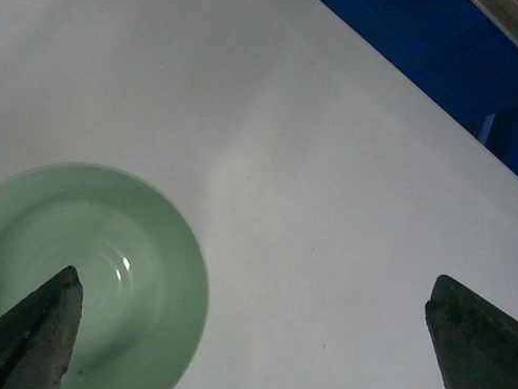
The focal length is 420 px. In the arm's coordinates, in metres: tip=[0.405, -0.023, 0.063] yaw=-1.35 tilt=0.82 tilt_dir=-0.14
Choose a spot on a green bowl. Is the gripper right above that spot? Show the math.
Green bowl: at (112, 290)
Going straight down, the gripper lands at: (143, 284)
Offset right in the picture ≈ -0.015 m
Offset up in the picture ≈ -0.004 m
Picture right, in the arm's axes = (cos(yaw), sin(yaw)) = (cos(-1.35), sin(-1.35)) = (0.219, -0.976)
Picture up, in the arm's axes = (-sin(yaw), cos(yaw)) = (0.976, 0.219)
Move = offset right · picture right + offset up · picture up = -0.015 · (0.219, -0.976) + (-0.004) · (0.976, 0.219) = (-0.007, 0.014) m
Goal = tip + move = (0.405, -0.023) + (-0.007, 0.014) = (0.398, -0.009) m
Length of the move = √((-0.007)² + 0.014²) = 0.016 m
Lined up (within 0.02 m)? 0.016 < 0.02, so yes
